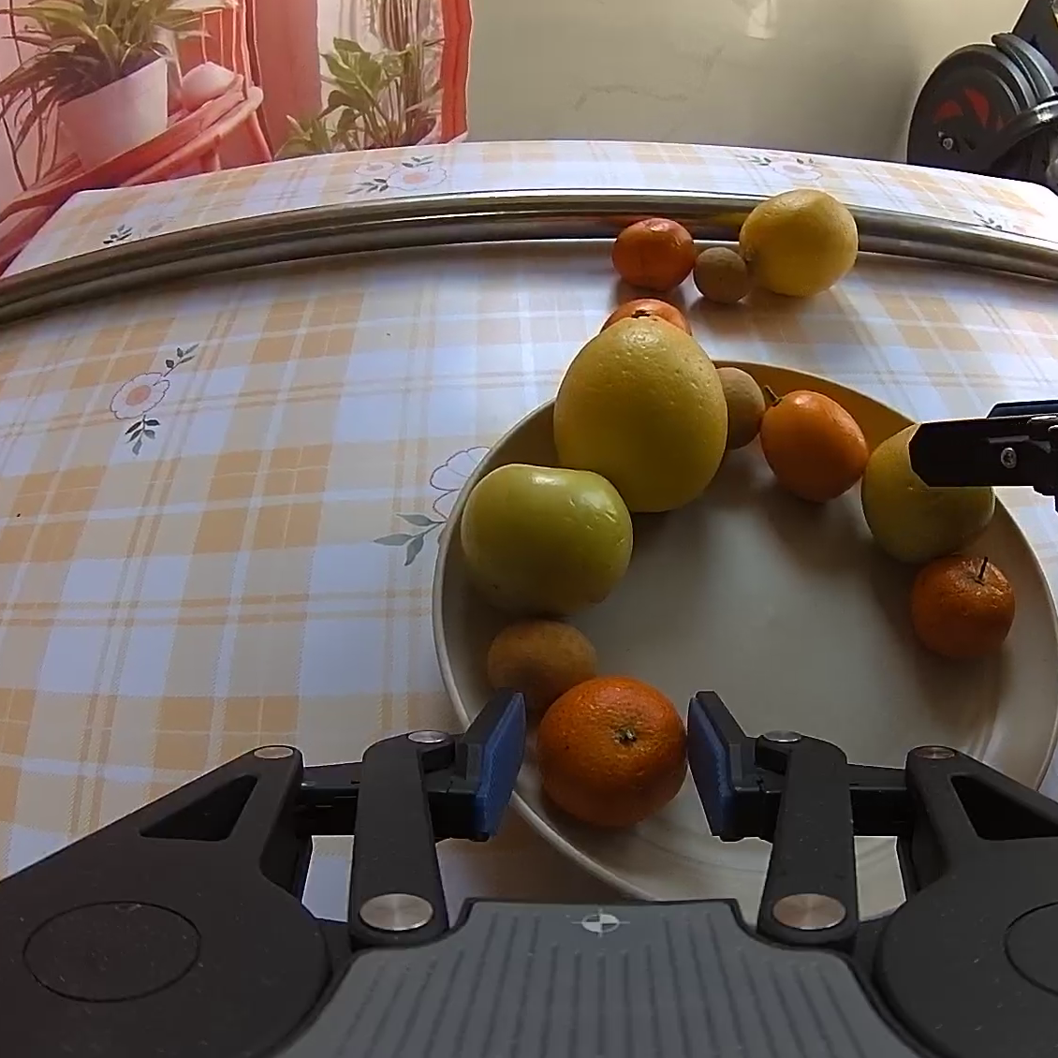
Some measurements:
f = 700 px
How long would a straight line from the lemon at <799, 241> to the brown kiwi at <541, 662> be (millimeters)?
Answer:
The distance is about 241 millimetres.
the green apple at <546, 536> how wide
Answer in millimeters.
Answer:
Somewhere near 47 millimetres.
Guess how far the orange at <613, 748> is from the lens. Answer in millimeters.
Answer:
The camera is 147 millimetres from the orange at <613, 748>.
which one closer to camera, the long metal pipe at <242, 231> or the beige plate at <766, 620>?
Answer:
The nearer one is the beige plate.
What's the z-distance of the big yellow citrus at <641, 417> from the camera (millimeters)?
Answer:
Looks like 202 millimetres.
